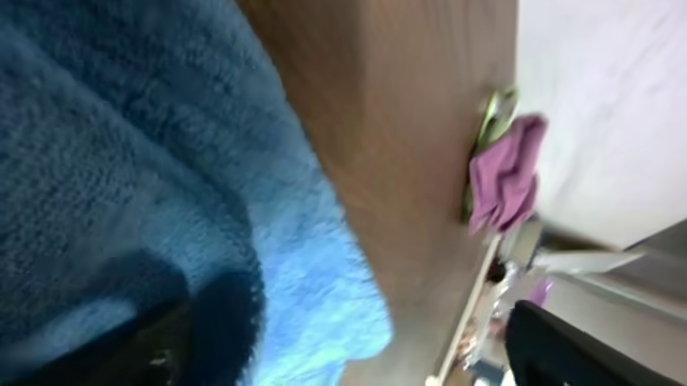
fingertips to the blue cloth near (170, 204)	5.3 cm
